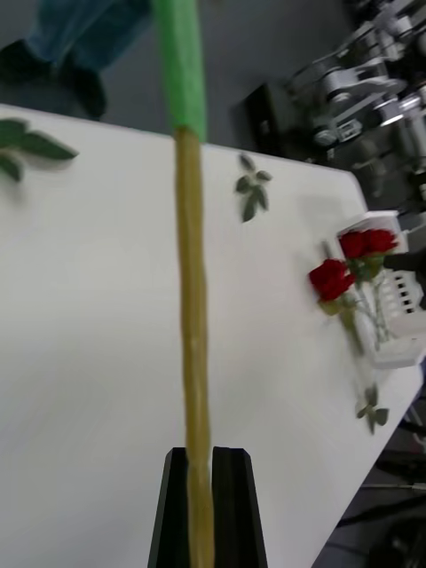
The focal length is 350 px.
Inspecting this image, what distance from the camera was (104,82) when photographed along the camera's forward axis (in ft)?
5.222

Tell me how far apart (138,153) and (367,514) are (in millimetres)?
1750

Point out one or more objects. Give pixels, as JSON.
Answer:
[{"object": "close stem", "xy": [190, 311]}]

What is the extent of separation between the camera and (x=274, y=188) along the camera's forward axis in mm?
772

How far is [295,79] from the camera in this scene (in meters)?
3.008

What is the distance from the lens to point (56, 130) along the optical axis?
0.433m

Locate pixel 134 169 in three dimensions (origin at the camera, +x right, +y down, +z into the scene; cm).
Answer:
(-11.1, -16.8, 50.5)

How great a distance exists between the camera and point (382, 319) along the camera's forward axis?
0.982m

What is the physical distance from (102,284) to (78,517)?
0.244 meters

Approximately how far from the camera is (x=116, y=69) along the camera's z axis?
1.665 m

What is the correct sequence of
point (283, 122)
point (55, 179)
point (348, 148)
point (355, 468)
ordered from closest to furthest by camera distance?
point (55, 179) < point (355, 468) < point (283, 122) < point (348, 148)

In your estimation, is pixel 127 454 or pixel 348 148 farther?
pixel 348 148

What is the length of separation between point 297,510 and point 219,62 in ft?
8.304

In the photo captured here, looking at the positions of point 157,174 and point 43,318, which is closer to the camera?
point 43,318

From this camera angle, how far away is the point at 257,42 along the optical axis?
2.771 m

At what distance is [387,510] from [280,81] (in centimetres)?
300.2

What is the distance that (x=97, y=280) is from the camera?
1.374 ft

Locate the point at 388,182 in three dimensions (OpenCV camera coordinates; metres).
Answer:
(1.877, -1.080, 3.660)
